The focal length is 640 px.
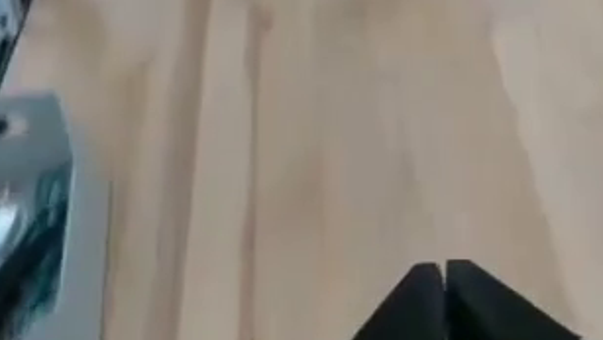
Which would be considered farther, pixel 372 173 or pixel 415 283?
pixel 372 173

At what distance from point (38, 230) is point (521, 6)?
15.82 inches

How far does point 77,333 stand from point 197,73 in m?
0.24

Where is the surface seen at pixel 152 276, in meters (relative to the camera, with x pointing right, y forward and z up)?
(-0.096, 0.428, -0.070)

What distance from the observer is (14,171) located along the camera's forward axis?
0.47 meters

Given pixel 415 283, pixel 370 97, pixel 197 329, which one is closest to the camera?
pixel 415 283

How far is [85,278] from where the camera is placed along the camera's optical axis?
40.7cm

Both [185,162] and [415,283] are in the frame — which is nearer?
[415,283]

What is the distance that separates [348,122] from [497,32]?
0.473ft

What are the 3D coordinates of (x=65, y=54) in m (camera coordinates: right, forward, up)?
(-0.208, 0.595, 0.104)

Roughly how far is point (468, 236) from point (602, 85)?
0.519ft

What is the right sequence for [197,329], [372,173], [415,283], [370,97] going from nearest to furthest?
1. [415,283]
2. [197,329]
3. [372,173]
4. [370,97]

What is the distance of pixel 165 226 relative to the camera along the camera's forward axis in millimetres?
450

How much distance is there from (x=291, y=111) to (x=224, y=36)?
0.12m

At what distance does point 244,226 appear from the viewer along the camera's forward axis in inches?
17.11

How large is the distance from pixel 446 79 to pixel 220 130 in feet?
0.58

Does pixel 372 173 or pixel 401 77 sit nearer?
pixel 372 173

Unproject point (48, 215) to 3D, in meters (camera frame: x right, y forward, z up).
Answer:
(-0.175, 0.466, -0.032)

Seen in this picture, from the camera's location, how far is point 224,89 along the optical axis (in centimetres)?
52.0

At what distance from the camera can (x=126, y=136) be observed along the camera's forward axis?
51.3 centimetres

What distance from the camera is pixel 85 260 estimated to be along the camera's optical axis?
412mm

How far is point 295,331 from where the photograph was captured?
14.99 inches

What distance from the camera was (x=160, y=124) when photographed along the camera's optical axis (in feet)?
1.69
